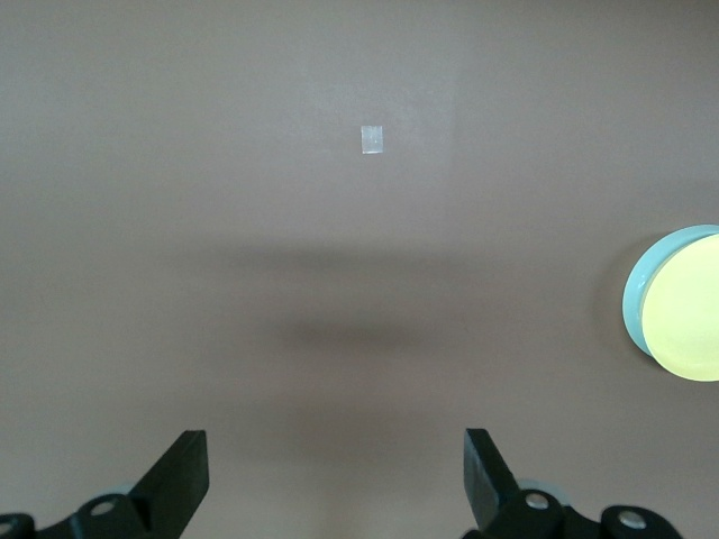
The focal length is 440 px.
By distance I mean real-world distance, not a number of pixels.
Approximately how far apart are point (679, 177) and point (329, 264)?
42.5 centimetres

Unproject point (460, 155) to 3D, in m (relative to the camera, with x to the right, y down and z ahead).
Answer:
(0.112, -0.137, 0.501)

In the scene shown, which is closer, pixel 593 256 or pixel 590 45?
pixel 590 45

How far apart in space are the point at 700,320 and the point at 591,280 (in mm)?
140

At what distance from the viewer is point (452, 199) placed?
1.680 ft

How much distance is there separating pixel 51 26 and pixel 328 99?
1.013 ft

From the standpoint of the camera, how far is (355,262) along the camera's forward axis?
52.8 cm

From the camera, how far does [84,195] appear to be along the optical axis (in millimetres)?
510

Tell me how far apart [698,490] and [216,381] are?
67.7cm

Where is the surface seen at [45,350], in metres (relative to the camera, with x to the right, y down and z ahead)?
(-0.408, 0.098, 0.554)

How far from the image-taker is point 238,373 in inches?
22.07

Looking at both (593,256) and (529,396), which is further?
(529,396)

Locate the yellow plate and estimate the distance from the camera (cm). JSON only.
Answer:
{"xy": [688, 319], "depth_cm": 52.8}

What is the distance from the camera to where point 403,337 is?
1.806 feet

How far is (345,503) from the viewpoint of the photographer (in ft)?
1.986

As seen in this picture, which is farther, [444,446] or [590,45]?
[444,446]

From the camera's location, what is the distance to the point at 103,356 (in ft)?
1.823

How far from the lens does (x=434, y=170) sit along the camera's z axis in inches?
19.86
